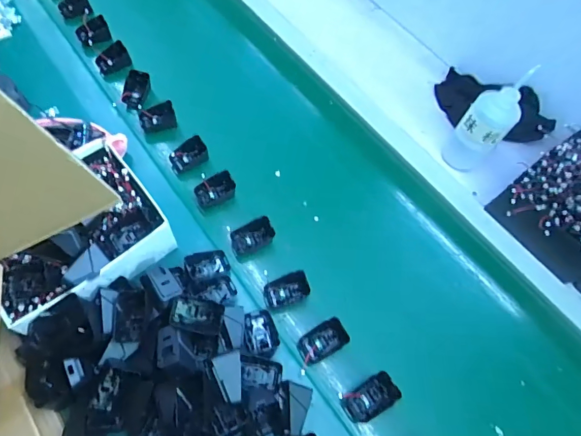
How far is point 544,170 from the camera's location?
0.746 m

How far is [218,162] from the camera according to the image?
37.71 inches

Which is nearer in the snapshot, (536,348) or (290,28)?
(536,348)

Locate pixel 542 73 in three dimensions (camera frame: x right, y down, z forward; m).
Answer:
(0.615, -0.353, 1.027)

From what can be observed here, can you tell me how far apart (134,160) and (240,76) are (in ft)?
1.237

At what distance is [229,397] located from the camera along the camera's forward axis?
0.513m

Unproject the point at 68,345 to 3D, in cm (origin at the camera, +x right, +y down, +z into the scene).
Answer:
(-29.0, 16.6, 52.0)

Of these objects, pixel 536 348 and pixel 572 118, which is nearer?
pixel 536 348

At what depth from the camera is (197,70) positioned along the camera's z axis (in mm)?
1001

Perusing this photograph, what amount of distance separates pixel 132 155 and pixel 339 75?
0.610 m

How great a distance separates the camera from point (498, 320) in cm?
67.6

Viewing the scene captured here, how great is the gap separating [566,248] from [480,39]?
0.779 m

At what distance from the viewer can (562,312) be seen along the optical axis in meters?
0.707

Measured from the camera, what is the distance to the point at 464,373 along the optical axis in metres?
0.735

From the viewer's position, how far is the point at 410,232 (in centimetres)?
80.6

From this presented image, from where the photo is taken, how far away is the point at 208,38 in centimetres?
101.1

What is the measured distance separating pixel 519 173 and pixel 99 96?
0.824 m

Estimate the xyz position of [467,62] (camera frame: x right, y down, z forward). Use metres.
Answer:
(0.496, -0.438, 1.172)

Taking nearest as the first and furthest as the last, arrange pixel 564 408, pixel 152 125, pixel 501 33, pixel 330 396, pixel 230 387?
1. pixel 230 387
2. pixel 330 396
3. pixel 564 408
4. pixel 152 125
5. pixel 501 33

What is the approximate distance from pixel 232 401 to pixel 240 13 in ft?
2.966

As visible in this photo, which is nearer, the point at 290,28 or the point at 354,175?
the point at 354,175

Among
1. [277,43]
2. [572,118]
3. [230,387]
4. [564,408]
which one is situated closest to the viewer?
[230,387]

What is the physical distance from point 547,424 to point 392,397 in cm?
26.6
